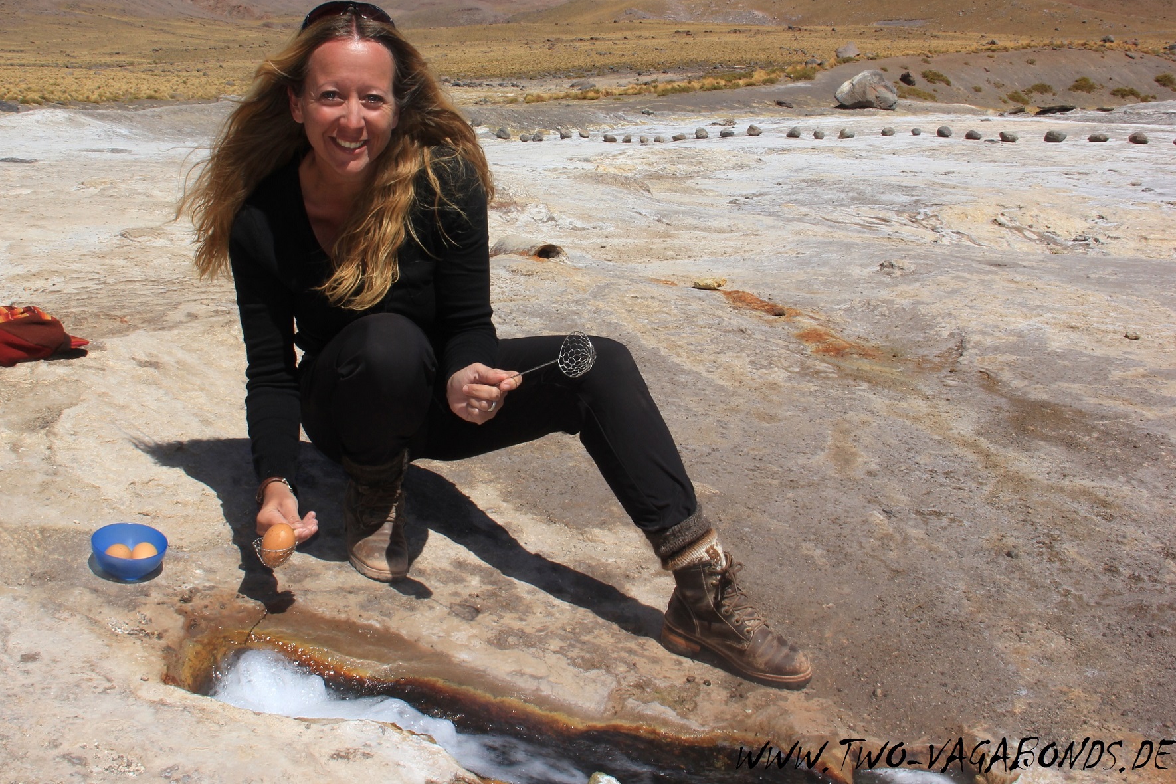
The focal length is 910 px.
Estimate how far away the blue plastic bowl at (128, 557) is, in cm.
196.8
